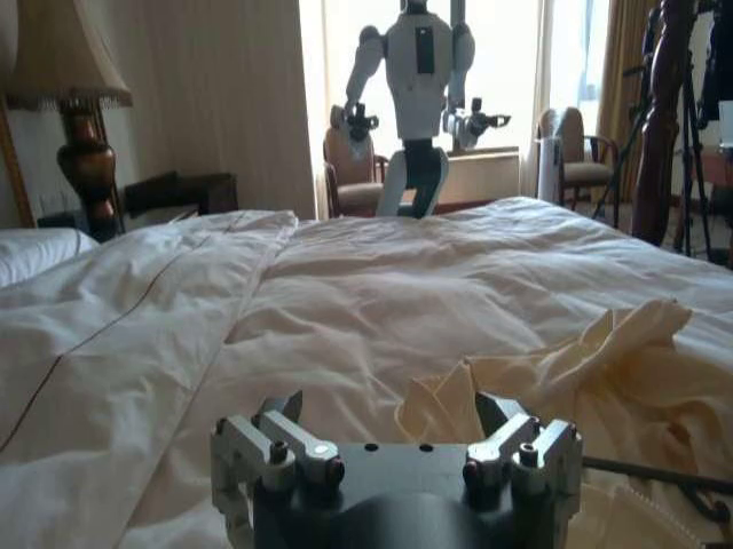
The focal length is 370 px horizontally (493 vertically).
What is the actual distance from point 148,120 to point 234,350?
106.51 inches

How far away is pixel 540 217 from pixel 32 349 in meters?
1.292

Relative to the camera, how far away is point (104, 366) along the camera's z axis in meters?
0.489

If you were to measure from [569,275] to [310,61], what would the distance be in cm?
302.9

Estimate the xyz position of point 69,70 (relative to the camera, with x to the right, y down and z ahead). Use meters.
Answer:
(-1.236, -0.636, 1.505)

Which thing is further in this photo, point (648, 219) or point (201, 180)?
point (201, 180)

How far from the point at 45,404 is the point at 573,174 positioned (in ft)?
13.149

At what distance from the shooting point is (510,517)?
0.347 feet

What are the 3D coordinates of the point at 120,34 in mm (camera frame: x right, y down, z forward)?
(-1660, -1204, 2434)

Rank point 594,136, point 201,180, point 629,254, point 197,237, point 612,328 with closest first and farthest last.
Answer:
point 612,328
point 629,254
point 197,237
point 201,180
point 594,136

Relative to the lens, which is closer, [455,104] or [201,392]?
[201,392]

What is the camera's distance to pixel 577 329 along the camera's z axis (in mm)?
610

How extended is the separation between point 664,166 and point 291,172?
259.4 centimetres

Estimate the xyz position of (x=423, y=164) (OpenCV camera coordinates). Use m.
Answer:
(0.231, -0.393, 1.706)

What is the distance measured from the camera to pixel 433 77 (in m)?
1.593

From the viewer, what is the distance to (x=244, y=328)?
71.0cm

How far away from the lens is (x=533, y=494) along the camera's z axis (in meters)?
0.114

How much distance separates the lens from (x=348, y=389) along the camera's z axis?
524 millimetres

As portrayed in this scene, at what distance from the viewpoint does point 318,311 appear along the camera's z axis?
733mm

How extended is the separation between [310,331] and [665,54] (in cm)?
128.6

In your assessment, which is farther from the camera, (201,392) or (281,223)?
(281,223)

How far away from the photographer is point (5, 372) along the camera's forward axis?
0.494m

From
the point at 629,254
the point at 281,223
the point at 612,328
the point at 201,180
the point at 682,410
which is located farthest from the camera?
the point at 201,180
